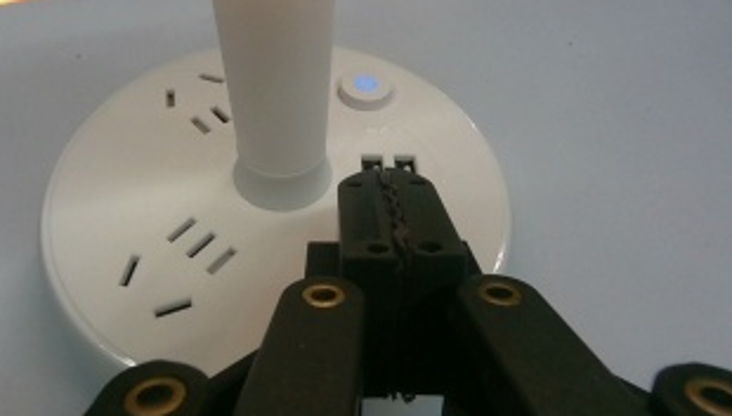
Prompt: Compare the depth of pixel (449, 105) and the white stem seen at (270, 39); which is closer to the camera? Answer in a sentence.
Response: Of the two, pixel (449, 105) and the white stem seen at (270, 39), the one nearest the camera is the white stem seen at (270, 39).

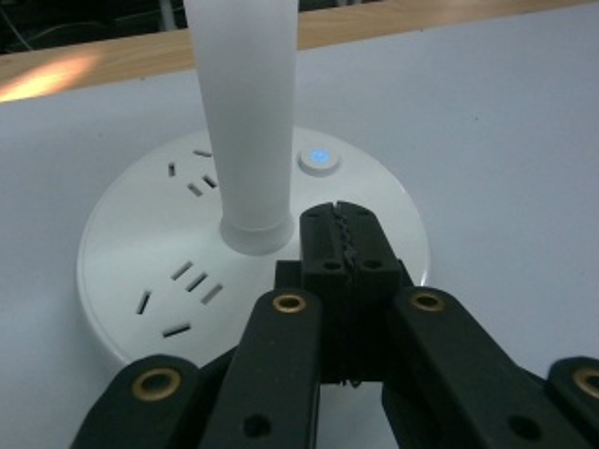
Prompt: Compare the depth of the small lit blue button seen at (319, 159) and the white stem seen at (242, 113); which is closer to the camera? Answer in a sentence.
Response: Of the two, the small lit blue button seen at (319, 159) and the white stem seen at (242, 113), the one nearest the camera is the white stem.

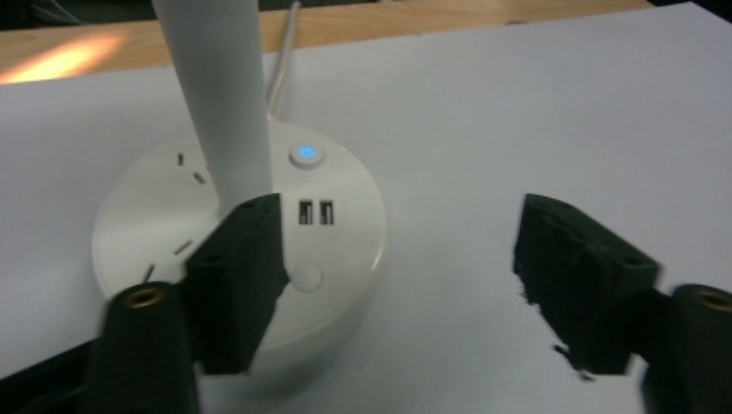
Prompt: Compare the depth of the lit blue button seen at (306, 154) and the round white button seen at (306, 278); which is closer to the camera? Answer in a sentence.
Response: Of the two, the lit blue button seen at (306, 154) and the round white button seen at (306, 278), the one nearest the camera is the round white button.

